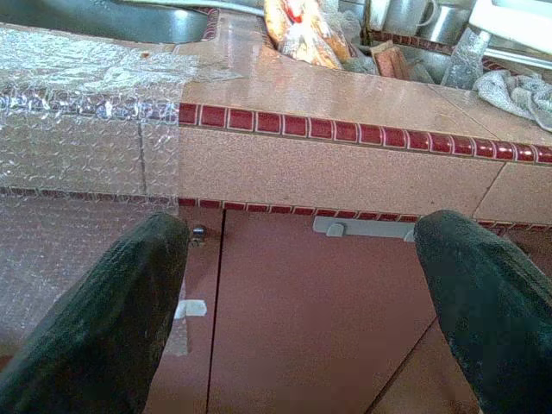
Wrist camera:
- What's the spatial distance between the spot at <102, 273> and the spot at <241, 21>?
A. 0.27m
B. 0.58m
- B
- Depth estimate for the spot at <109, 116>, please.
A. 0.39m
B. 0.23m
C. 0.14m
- B
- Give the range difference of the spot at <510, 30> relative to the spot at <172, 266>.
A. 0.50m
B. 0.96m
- A
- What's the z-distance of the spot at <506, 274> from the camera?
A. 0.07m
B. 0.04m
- A
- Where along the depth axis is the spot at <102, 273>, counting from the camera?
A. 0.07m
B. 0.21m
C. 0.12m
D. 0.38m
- A
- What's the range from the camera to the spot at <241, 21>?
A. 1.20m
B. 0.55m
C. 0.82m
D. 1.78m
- B
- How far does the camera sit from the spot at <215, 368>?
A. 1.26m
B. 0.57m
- B
